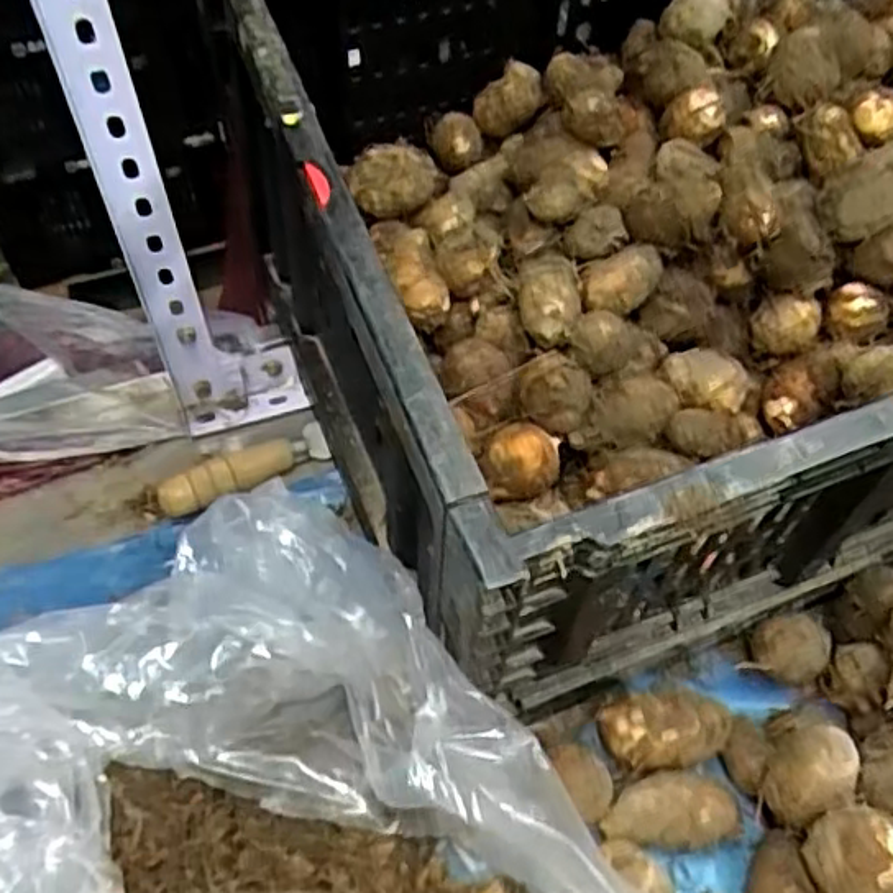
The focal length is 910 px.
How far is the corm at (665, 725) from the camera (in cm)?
47.1
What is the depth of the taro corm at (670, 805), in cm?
45.0
